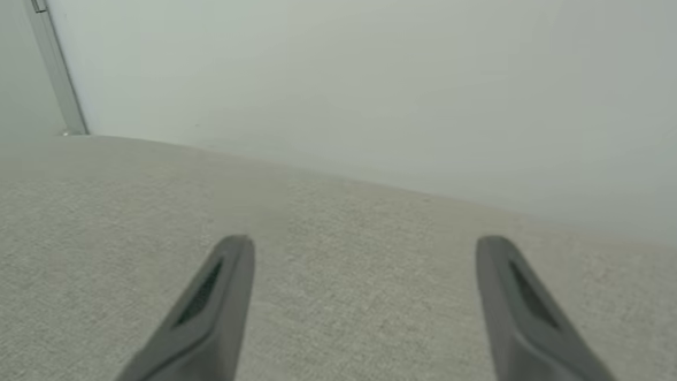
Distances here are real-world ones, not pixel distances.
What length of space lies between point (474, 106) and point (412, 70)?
0.074 metres

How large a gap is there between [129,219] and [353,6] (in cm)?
33.3

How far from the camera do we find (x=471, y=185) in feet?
1.912

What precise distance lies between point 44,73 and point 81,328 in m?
0.769

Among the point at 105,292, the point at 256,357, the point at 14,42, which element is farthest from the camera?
the point at 14,42

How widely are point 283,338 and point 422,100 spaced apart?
38.5cm

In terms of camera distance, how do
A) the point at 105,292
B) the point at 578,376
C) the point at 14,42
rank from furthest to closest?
the point at 14,42 → the point at 105,292 → the point at 578,376

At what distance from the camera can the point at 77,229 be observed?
1.185 ft

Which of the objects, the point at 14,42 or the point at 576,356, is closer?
the point at 576,356

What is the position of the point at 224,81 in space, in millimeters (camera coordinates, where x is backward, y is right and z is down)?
(-735, -146, -141)

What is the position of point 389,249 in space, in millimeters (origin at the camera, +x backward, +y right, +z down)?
(-312, 28, 33)

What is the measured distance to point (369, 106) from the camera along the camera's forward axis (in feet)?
2.036

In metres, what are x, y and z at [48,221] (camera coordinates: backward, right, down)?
(-0.379, -0.194, 0.021)

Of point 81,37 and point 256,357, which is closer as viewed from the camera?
point 256,357

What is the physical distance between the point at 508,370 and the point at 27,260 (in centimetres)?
32.3

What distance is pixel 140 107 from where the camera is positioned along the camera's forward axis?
86.5 centimetres

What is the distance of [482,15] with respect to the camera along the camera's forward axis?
510mm

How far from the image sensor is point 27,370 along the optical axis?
24.1 centimetres

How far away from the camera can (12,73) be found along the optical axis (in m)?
0.866

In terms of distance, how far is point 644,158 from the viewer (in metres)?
0.474

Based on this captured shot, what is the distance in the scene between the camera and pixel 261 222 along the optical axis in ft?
1.156

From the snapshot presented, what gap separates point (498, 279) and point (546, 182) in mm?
476

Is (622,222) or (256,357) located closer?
(256,357)
